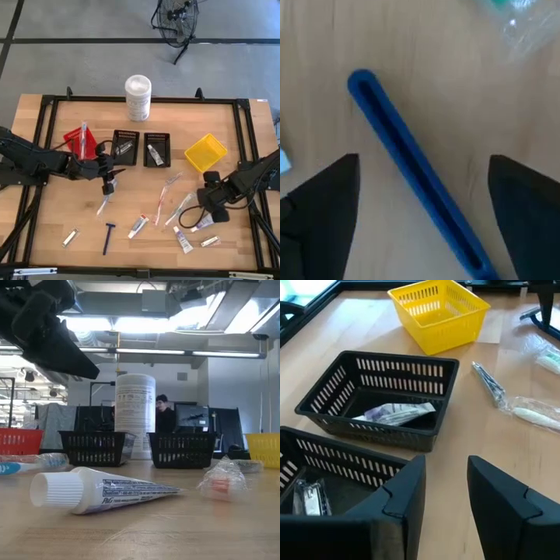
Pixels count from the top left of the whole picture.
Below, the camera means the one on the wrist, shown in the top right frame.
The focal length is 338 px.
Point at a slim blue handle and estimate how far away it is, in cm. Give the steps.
Pixel: (403, 151)
Edges: (417, 196), (440, 181)
Span in pixels = sqrt((440 - 417)**2 + (196 - 181)**2) = 27 px
Real span ~ 1.0 cm
Depth = focal length * real span / span in pixels = 338 * 1.0 / 27 = 12.5 cm
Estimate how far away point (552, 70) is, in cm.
11.8
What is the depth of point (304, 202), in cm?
7.1
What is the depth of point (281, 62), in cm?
11.8
